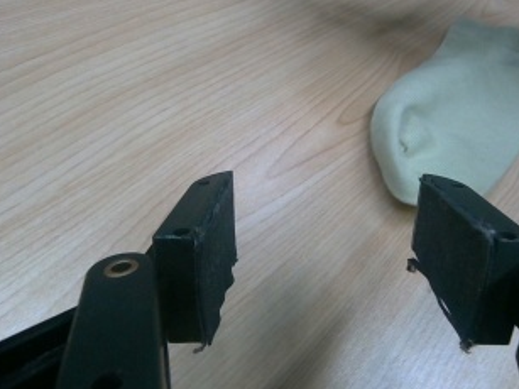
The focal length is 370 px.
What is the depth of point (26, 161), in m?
0.138
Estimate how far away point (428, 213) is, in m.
0.093
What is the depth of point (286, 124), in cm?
17.3
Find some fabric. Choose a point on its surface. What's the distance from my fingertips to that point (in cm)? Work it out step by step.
Where the fingertips would meet: pixel (323, 214), depth ≈ 11.4 cm
Fabric: pixel (460, 114), depth ≈ 19.4 cm
Ahead = object depth - fingertip depth = 19.4 - 11.4 = 8.0 cm
Right of the fingertips ≈ 8.0 cm
Down from the fingertips ≈ -4.8 cm
Distance = √(ahead² + right² + down²) = √(8.0² + 8.0² + (-4.8)²) = 12.3 cm
